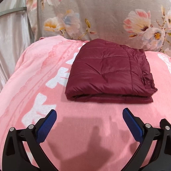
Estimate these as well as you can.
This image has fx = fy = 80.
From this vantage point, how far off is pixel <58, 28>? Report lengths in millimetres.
461

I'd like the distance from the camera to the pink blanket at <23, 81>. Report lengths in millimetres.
297

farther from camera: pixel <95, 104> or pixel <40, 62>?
pixel <40, 62>

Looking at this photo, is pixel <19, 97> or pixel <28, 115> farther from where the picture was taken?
pixel <19, 97>

